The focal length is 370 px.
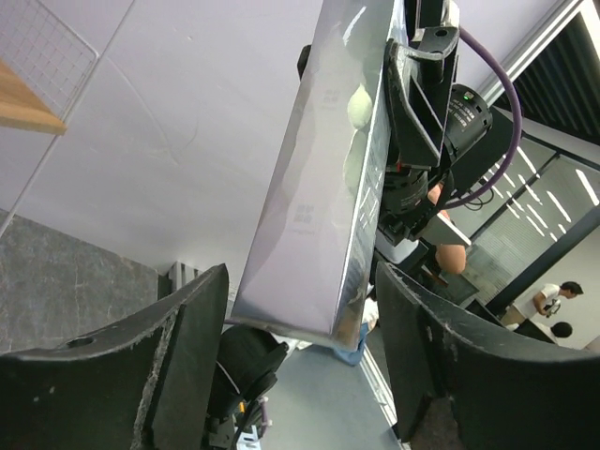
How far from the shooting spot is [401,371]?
0.11 metres

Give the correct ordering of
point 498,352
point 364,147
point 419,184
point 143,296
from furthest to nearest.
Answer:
point 143,296, point 419,184, point 364,147, point 498,352

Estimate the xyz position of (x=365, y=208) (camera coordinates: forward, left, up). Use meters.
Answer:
(0.136, -0.022, 0.007)

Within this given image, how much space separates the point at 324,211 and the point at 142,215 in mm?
601

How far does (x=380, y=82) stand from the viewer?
14.8 cm

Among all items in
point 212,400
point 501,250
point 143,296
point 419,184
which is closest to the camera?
point 419,184

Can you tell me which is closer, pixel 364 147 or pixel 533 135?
pixel 364 147

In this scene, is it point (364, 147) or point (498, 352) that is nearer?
point (498, 352)

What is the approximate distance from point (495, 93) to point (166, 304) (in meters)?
0.77

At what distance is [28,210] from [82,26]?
0.29m

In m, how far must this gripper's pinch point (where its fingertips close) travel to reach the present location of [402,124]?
0.09

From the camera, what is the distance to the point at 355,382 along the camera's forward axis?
850mm

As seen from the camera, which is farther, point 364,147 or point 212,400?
point 212,400

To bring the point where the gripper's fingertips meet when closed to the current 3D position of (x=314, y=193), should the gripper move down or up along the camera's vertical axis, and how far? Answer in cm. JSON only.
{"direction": "up", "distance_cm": 3.0}

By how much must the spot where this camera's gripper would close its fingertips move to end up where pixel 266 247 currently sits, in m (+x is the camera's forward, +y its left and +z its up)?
(-0.021, 0.012, 0.011)

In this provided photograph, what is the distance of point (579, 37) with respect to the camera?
2719 mm

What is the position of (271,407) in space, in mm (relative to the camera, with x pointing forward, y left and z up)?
(602, 56, -298)

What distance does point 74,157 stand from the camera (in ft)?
1.85

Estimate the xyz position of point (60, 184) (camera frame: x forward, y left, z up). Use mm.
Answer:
(574, 387, 67)

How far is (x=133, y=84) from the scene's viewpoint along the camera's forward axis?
54.8 cm

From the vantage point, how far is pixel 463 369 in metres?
0.07

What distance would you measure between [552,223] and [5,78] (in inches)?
179.85

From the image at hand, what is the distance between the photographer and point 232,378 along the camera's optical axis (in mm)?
442

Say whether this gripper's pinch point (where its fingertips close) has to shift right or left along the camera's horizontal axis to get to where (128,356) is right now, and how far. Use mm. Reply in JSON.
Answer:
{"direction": "left", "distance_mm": 31}

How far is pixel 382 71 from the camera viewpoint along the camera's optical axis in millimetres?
150

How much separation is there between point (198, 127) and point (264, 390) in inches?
16.57

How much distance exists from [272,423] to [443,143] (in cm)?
49.4
